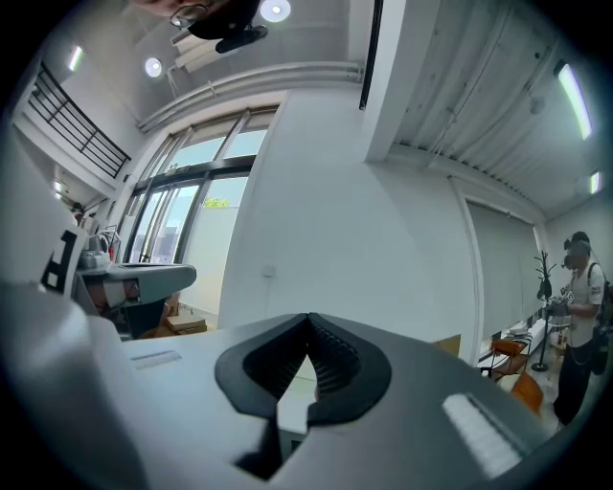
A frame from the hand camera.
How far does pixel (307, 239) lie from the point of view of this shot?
It's 1.105 metres away.
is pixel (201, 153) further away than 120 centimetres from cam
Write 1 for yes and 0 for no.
1
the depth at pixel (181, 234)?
1.518 metres from the camera.
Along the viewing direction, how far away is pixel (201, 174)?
The camera is 1.786 metres from pixel (201, 174).
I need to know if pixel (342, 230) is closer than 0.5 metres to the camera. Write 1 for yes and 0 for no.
0
